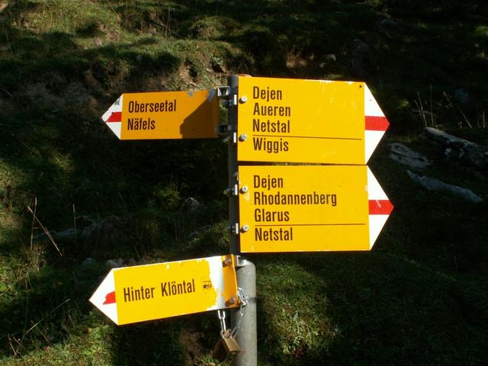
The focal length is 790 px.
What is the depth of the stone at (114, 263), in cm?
530.0
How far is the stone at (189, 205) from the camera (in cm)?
600.0
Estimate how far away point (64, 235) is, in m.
5.596
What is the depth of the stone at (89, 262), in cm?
530.0
